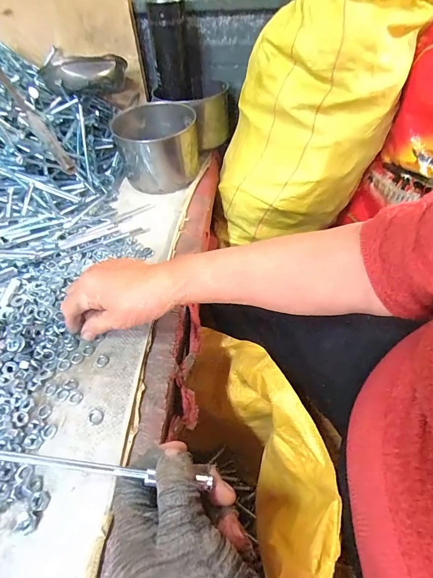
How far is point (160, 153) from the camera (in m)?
0.521
